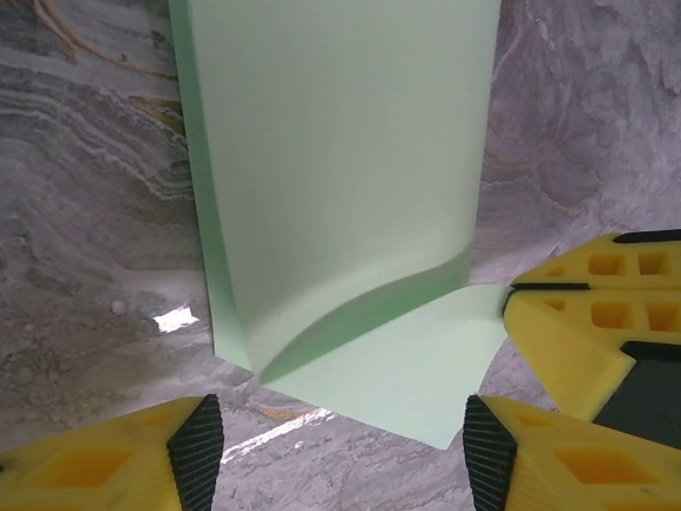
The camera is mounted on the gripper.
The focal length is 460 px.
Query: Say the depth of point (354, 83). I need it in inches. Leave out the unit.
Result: 4.2
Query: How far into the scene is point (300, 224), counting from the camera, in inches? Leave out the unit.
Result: 4.4
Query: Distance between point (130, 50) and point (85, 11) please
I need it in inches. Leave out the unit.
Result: 0.3
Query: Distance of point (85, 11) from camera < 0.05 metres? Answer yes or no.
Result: No.
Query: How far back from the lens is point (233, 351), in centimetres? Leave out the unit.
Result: 11.1
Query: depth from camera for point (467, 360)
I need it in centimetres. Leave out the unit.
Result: 17.2
